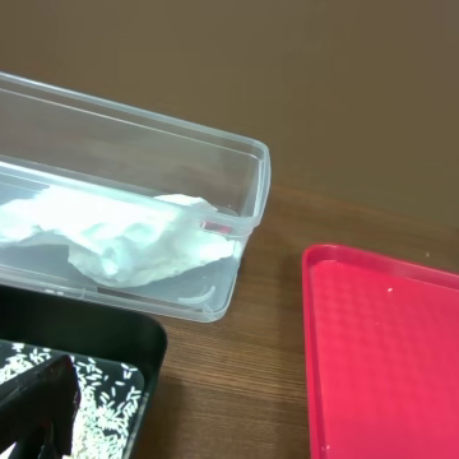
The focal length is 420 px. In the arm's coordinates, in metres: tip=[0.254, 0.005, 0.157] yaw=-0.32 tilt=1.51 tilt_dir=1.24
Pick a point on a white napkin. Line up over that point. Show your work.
White napkin: at (135, 244)
Going straight down, the gripper lands: below the image
Offset right in the image ≈ -0.086 m
Offset up in the image ≈ 0.209 m
Image right, in the arm's axes = (cos(yaw), sin(yaw)) = (cos(-0.32), sin(-0.32)) = (0.949, -0.315)
Image up, in the arm's axes = (-sin(yaw), cos(yaw)) = (0.315, 0.949)
Move = offset right × image right + offset up × image up = -0.086 × (0.949, -0.315) + 0.209 × (0.315, 0.949) = (-0.016, 0.225) m
Goal = tip + move = (0.254, 0.005) + (-0.016, 0.225) = (0.238, 0.230) m
Distance to move = √((-0.016)² + 0.225²) = 0.226 m
Lined up to begin with (within 0.02 m)? 0.226 ≥ 0.02, so no
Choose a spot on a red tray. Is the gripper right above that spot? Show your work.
Red tray: at (407, 323)
Going straight down, the gripper lands: below the image
Offset right in the image ≈ 0.176 m
Offset up in the image ≈ 0.248 m
Image right, in the arm's axes = (cos(yaw), sin(yaw)) = (cos(-0.32), sin(-0.32)) = (0.949, -0.315)
Image up, in the arm's axes = (-sin(yaw), cos(yaw)) = (0.315, 0.949)
Move = offset right × image right + offset up × image up = 0.176 × (0.949, -0.315) + 0.248 × (0.315, 0.949) = (0.245, 0.180) m
Goal = tip + move = (0.254, 0.005) + (0.245, 0.180) = (0.499, 0.185) m
Distance to move = √(0.245² + 0.180²) = 0.304 m
Lined up (within 0.02 m)? 0.304 ≥ 0.02, so no
